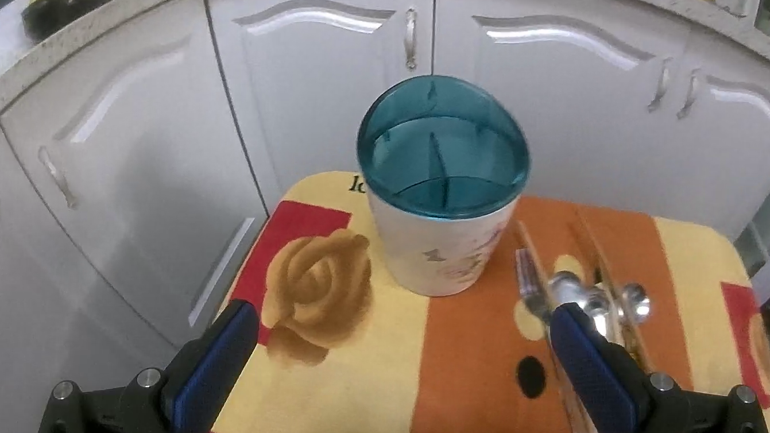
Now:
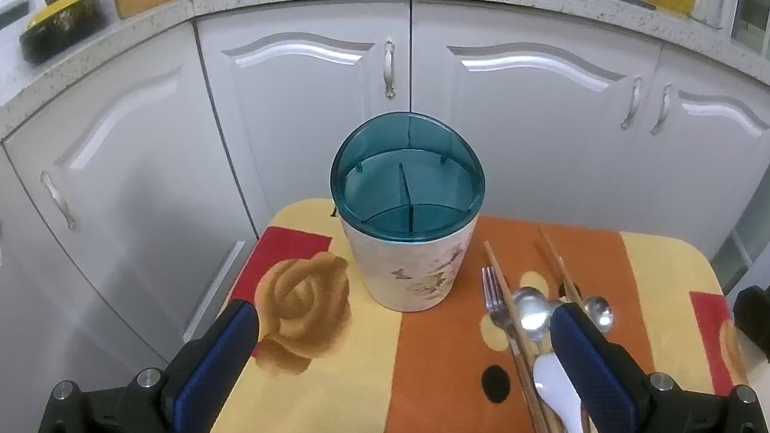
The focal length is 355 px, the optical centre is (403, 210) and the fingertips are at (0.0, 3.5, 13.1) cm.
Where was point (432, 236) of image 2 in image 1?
[474, 213]
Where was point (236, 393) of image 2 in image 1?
[239, 391]
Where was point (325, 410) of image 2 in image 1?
[344, 406]
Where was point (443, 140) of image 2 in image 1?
[479, 107]
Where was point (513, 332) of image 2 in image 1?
[549, 320]
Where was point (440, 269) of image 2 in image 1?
[478, 250]
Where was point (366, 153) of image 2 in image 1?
[394, 119]
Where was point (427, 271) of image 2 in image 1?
[464, 252]
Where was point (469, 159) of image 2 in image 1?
[510, 129]
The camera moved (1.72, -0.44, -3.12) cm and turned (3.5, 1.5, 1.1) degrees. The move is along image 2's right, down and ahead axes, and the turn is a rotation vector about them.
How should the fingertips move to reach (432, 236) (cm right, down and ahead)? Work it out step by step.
In image 1: (474, 213)
Lens distortion: small
Corrected for the turn = (474, 213) rotated by (-3.5, -1.5, -1.1) degrees = (465, 233)
Parallax in x = 465 - 432 = 33 px
Pixels from centre = 465 - 403 = 62 px
Depth = (focal length * move right - pixels from centre * move ahead) / parallax = (355 * 1.72 - 62 * (-3.12)) / 33 = (610.6 - (-193.44)) / 33 = 804.04 / 33 = 24.4 cm
Right of the camera = (x - centre x) * depth / focal length = (432 - 403) * 24.4 / 355 = 2.0 cm
Down from the camera = (y - centre y) * depth / focal length = (236 - 210) * 24.4 / 355 = 1.8 cm
From the fingertips = (right, down, depth) - fingertips = (2.0, 1.8, 24.4) - (0.0, 3.5, 13.1) = (2.0, -1.7, 11.3) cm
Between the fingers? no
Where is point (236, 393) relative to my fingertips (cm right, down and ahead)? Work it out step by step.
In image 1: (239, 391)
Lens distortion: too large to triangulate
Estimated depth ≈ 25.2 cm
Right of the camera ≈ -14.5 cm
Down from the camera ≈ 15.8 cm
From the fingertips = (right, down, depth) - fingertips = (-14.5, 15.8, 25.2) - (0.0, 3.5, 13.1) = (-14.5, 12.3, 12.1) cm
Between the fingers? no
